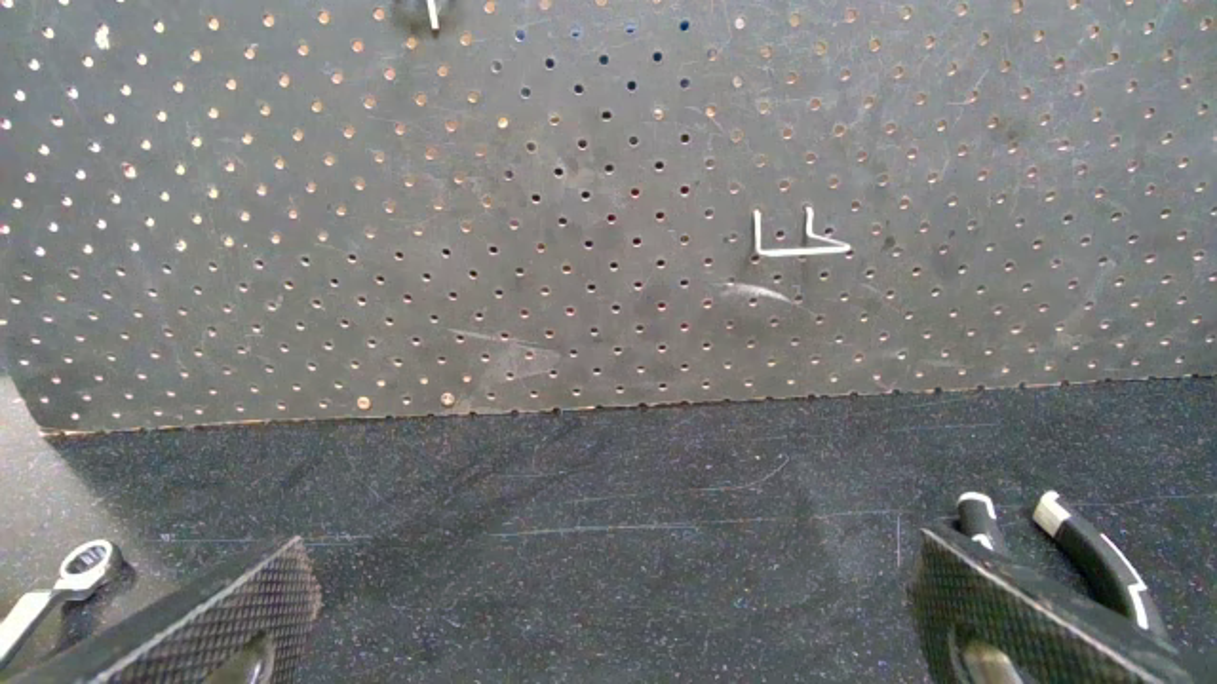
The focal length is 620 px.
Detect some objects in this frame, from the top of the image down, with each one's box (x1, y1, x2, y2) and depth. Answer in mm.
black curved handle: [1033, 490, 1168, 640], 239 mm
silver wrench: [0, 540, 122, 669], 282 mm

